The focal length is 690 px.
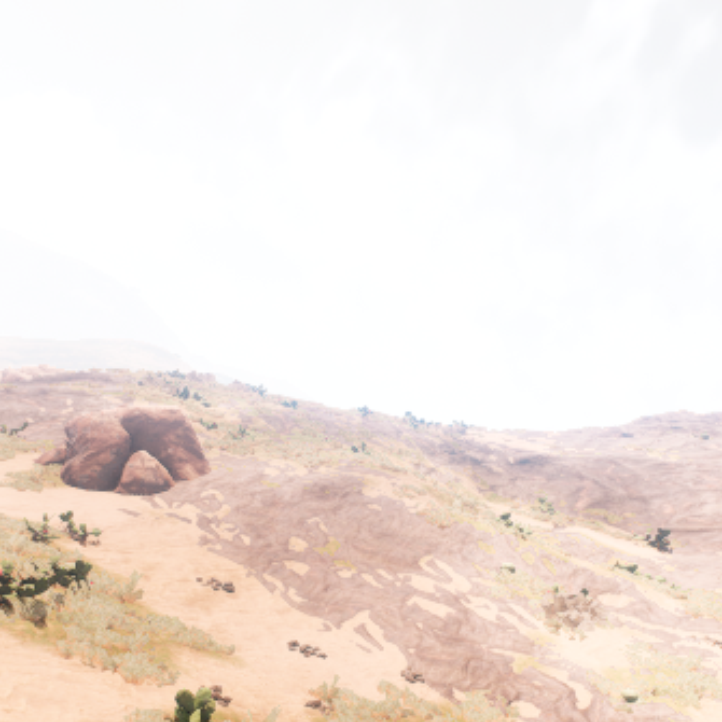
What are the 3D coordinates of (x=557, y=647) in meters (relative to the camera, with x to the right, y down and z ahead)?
(3.51, 5.16, 11.68)

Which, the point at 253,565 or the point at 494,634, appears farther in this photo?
the point at 253,565

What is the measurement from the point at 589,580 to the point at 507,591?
2542 millimetres

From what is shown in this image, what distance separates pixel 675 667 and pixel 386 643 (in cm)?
500

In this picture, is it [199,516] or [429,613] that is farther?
[199,516]

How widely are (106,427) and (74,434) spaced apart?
2.94 ft

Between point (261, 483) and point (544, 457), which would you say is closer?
point (261, 483)

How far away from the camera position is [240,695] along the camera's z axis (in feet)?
24.5

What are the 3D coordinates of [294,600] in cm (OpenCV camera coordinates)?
(-130, 468, 1269)

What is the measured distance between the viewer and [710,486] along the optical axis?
84.5ft

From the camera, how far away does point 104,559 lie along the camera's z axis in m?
11.8

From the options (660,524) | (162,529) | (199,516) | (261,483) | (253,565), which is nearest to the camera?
(253,565)

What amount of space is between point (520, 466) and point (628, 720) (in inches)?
789

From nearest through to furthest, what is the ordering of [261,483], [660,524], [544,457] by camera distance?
[261,483] < [660,524] < [544,457]

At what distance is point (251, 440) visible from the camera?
23317 millimetres

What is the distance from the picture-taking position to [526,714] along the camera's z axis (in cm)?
963

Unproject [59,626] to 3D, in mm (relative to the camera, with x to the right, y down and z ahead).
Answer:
(-3437, 3030, 7335)

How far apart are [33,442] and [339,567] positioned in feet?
35.9

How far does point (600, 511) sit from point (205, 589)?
16.1 meters

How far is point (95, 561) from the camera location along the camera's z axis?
11413 mm

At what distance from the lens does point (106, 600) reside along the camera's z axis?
30.0 ft

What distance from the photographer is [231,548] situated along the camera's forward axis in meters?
14.5

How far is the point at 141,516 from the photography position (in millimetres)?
15369
